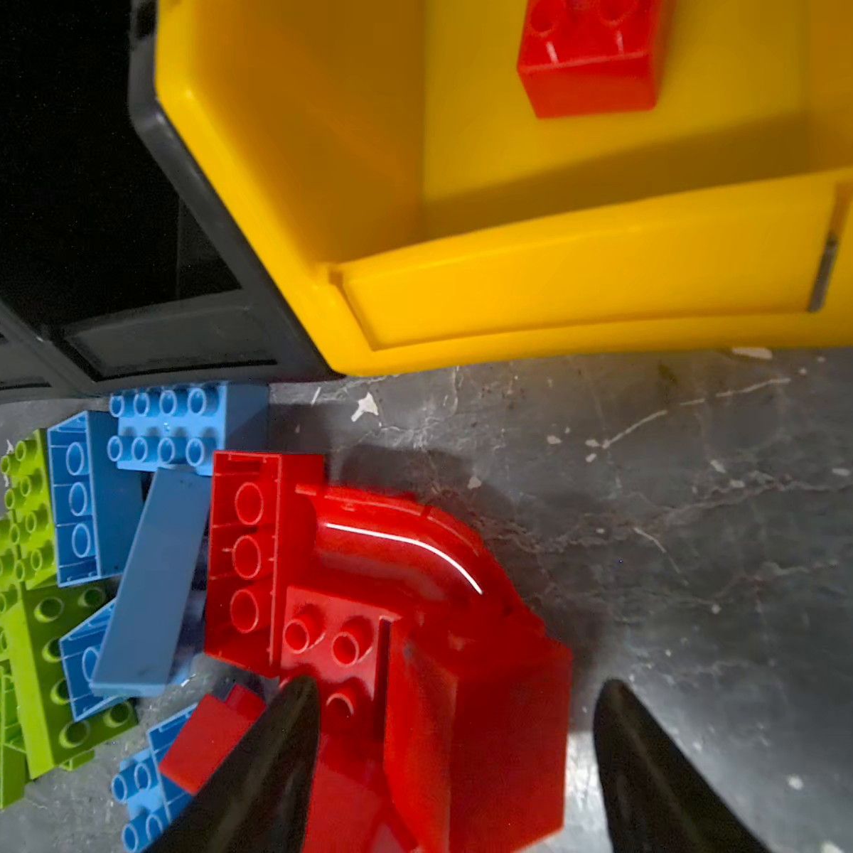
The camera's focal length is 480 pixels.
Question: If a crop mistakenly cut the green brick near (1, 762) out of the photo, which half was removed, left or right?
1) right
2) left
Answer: 2

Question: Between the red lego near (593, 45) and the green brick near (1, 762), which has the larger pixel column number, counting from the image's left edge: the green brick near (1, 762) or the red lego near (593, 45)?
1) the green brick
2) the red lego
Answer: 2

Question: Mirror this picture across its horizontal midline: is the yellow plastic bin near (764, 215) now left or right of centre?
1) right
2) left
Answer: 1

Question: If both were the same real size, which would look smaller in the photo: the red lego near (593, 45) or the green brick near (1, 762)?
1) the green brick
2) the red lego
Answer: 1

